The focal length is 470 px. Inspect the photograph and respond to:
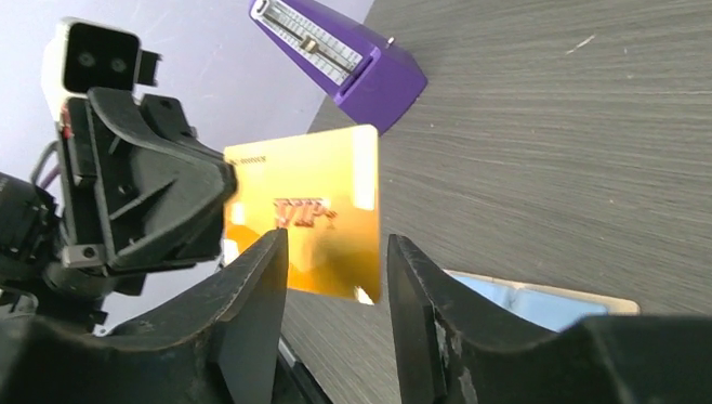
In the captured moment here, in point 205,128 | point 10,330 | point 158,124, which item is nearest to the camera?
point 10,330

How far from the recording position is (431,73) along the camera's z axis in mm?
533

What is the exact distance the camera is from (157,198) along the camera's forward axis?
0.717 ft

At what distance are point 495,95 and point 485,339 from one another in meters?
0.40

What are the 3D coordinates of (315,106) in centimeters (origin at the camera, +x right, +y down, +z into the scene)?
(-7.0, -16.2, 79.1)

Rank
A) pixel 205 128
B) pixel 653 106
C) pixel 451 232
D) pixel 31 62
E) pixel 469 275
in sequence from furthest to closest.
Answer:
pixel 205 128, pixel 31 62, pixel 451 232, pixel 469 275, pixel 653 106

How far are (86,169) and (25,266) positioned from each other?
0.10m

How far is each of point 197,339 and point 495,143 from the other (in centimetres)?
38.0

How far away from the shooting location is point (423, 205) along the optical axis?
0.45 metres

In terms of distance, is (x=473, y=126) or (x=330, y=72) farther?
(x=330, y=72)

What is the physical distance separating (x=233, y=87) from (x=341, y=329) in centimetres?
43.4

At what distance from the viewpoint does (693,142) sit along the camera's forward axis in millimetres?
283

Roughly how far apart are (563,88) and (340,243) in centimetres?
30.3

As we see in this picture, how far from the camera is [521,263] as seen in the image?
0.34m

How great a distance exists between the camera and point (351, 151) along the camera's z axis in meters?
0.14

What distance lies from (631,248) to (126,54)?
0.33m

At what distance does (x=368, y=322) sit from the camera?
1.459 ft

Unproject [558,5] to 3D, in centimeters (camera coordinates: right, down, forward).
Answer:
(18.1, -17.5, 41.7)

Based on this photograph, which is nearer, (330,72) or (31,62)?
(330,72)

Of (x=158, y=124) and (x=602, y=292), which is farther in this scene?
(x=602, y=292)

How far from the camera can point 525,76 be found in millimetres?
416

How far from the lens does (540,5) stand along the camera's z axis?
437 millimetres

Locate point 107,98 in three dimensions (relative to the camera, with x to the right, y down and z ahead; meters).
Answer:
(-0.133, -0.056, 0.244)
